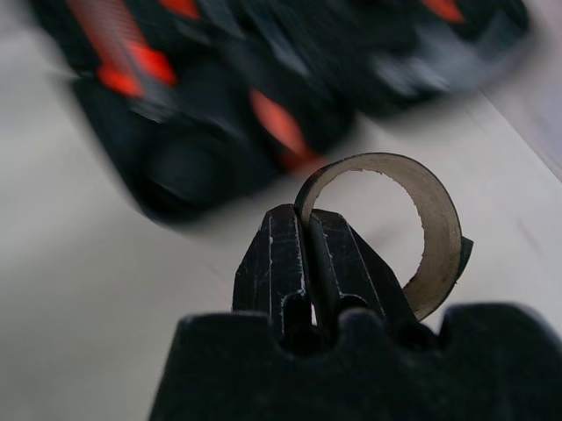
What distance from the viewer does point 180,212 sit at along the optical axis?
0.568 ft

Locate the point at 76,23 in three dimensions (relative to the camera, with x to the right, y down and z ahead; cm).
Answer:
(-10.8, -10.1, 18.5)

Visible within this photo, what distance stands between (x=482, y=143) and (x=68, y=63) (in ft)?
0.824

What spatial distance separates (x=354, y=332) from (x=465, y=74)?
209 millimetres

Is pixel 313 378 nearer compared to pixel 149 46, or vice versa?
pixel 313 378

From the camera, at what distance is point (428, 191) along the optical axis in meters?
0.107

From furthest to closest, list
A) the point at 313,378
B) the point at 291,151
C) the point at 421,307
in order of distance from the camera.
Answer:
1. the point at 291,151
2. the point at 421,307
3. the point at 313,378

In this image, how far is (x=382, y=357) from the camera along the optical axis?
55 millimetres

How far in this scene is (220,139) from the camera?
0.603 feet

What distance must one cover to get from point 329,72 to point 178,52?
0.085 m

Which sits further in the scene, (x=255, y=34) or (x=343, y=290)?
(x=255, y=34)

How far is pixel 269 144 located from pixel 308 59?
0.186 ft

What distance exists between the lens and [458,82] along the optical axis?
20.8 centimetres

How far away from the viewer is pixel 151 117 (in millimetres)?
181

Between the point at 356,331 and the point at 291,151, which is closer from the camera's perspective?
the point at 356,331

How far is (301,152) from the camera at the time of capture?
18.7cm

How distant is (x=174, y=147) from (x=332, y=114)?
8.8 cm

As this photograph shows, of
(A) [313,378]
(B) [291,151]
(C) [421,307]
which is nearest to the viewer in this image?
(A) [313,378]

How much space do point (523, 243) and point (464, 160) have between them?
63 mm

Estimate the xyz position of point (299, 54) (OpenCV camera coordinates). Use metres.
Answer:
(0.013, -0.089, 0.197)

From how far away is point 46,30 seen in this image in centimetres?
18.5

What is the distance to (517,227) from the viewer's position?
0.709 ft

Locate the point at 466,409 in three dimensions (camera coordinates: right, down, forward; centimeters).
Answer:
(2.6, 2.7, 4.7)
